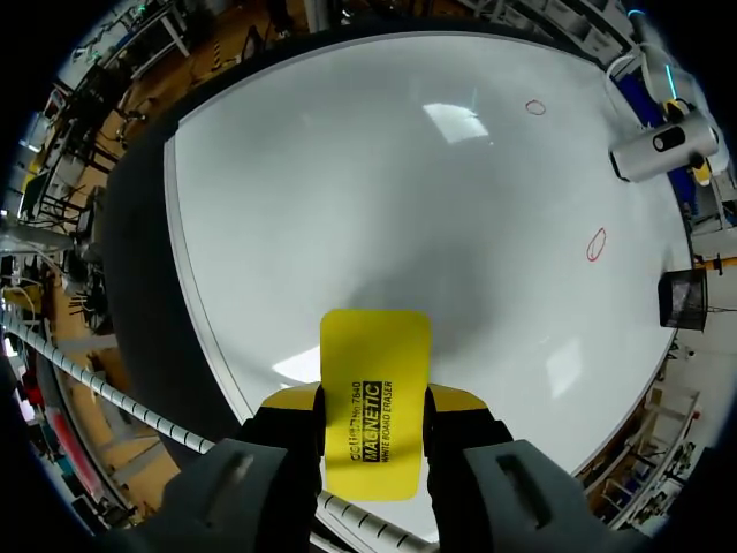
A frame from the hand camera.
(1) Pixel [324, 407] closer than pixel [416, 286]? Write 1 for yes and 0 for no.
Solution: 1
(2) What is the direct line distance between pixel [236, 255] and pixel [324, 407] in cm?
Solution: about 12.3 cm
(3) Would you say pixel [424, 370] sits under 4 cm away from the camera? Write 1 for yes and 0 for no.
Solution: 0
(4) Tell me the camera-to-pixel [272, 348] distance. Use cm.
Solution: about 15.0 cm
